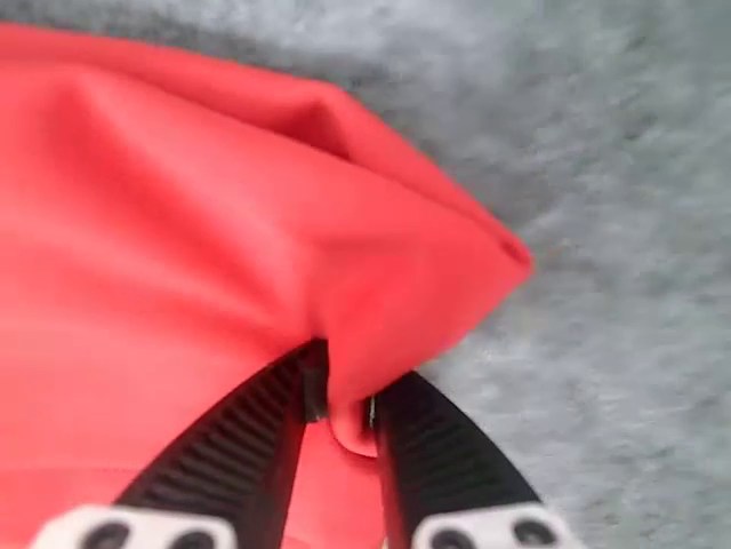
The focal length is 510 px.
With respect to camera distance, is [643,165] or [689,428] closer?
[643,165]

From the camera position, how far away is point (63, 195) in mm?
98

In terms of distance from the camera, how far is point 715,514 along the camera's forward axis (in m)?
0.168

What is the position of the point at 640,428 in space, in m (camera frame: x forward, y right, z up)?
(0.144, 0.074, -0.043)

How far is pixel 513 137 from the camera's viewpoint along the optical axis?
0.097 m

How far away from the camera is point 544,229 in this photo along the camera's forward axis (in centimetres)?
10.9

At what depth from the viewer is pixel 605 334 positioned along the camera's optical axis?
4.91 inches

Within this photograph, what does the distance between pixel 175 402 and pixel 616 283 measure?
0.113 metres

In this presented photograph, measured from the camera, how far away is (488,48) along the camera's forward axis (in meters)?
0.088

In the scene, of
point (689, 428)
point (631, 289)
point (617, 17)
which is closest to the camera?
point (617, 17)

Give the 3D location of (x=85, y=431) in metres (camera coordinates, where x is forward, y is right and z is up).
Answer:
(0.142, -0.080, -0.043)

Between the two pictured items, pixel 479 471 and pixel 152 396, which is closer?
pixel 479 471

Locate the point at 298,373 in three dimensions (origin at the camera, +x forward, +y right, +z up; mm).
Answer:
(116, -18, -22)

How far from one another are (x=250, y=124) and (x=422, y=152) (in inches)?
1.25

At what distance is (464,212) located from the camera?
98mm

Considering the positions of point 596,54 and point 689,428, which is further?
point 689,428

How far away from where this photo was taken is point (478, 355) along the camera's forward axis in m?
0.129

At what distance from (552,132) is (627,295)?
4.5 cm

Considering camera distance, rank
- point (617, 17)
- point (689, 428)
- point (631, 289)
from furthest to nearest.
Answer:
point (689, 428)
point (631, 289)
point (617, 17)

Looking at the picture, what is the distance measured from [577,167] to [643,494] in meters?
0.118

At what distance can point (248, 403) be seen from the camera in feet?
0.344

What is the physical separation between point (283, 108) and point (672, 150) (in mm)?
73
